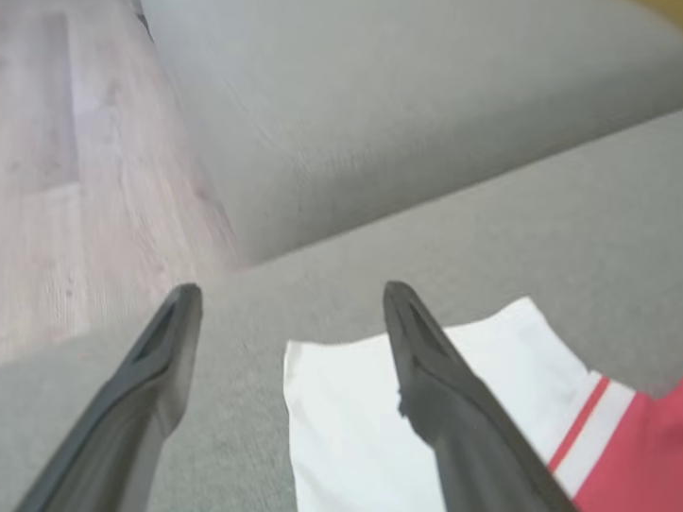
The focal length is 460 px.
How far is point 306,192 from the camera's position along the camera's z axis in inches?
17.19

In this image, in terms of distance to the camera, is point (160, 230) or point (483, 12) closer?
point (483, 12)

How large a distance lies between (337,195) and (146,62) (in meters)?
1.189

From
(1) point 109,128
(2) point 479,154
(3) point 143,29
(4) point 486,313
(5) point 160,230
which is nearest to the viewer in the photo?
(4) point 486,313

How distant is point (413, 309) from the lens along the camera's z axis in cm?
9.7

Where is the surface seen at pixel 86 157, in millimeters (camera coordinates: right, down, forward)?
(-593, -231, 1013)

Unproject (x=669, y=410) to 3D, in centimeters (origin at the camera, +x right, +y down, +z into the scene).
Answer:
(13.6, 6.4, 20.3)

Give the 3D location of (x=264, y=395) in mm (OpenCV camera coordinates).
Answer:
(-38, 69, 225)

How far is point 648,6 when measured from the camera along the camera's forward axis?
2.131 feet

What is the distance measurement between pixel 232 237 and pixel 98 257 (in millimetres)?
250

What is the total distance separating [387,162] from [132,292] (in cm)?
52.5

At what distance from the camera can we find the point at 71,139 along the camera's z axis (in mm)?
1065

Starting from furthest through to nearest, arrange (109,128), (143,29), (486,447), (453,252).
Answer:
(143,29)
(109,128)
(453,252)
(486,447)

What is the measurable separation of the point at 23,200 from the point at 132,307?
438 millimetres

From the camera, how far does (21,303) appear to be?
28.78 inches

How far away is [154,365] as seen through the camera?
79 millimetres

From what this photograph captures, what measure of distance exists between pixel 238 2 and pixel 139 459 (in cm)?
70.3

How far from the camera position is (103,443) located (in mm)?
64

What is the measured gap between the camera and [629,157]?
36.4 cm

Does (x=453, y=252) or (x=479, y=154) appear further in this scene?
(x=479, y=154)

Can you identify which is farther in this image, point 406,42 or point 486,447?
point 406,42

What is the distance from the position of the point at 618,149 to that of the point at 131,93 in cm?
120.6

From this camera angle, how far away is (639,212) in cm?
30.7
